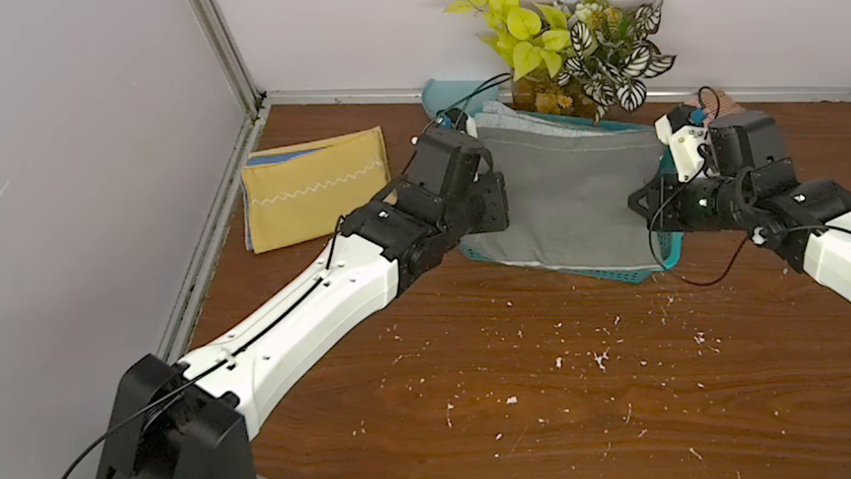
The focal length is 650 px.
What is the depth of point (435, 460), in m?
0.829
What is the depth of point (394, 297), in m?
0.587
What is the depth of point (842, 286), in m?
0.554
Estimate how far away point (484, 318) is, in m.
0.953
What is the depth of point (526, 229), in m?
0.833
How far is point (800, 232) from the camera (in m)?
0.571
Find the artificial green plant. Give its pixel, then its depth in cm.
(582, 52), 94.2 cm
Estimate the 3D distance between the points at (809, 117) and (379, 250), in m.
0.920
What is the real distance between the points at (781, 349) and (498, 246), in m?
0.431
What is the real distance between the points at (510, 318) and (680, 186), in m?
0.359
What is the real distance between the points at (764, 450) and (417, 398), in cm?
45.5
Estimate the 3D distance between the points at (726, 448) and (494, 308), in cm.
36.2
